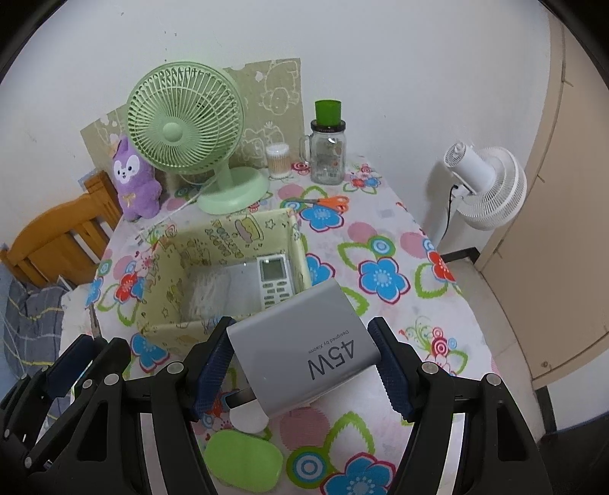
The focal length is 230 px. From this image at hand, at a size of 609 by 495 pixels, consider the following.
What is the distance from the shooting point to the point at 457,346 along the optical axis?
25.9 cm

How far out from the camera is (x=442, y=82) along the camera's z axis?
43.5cm

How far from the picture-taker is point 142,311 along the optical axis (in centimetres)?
21.4

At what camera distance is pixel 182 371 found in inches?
2.76

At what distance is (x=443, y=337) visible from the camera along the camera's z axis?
271 mm

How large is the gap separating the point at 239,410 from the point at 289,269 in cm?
20.0

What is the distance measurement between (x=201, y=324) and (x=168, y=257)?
0.480 feet

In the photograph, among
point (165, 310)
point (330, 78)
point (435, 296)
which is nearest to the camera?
point (165, 310)

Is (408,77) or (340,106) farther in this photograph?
(408,77)

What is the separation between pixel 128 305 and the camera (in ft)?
1.084

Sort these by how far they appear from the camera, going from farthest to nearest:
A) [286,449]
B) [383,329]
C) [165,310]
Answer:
[165,310]
[286,449]
[383,329]

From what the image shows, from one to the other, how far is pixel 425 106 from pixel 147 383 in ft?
2.547

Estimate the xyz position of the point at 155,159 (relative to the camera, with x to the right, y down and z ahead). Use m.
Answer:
(-0.254, -0.175, 0.319)

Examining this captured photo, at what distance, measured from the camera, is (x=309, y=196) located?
47.9 centimetres

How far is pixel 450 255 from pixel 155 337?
1.429 m

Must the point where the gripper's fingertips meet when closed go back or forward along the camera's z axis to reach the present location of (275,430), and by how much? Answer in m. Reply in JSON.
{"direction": "forward", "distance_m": 0.088}

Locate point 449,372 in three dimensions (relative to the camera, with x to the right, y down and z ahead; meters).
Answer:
(0.192, 0.146, 0.239)

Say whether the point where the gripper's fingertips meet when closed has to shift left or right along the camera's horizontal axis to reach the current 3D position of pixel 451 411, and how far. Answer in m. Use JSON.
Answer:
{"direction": "right", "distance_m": 0.044}

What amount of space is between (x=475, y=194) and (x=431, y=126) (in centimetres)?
24.6

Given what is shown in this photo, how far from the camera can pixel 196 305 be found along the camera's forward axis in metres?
0.304

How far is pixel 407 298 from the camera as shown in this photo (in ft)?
1.033

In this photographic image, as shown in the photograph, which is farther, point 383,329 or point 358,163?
point 358,163

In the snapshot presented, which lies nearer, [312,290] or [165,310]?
[312,290]

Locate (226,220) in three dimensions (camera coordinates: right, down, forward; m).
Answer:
(-0.103, -0.054, 0.300)

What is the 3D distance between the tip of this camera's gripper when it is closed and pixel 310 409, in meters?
0.169

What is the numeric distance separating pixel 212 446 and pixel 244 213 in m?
0.413

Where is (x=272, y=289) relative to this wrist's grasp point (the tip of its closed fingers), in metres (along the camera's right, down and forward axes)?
(-0.042, 0.001, 0.177)
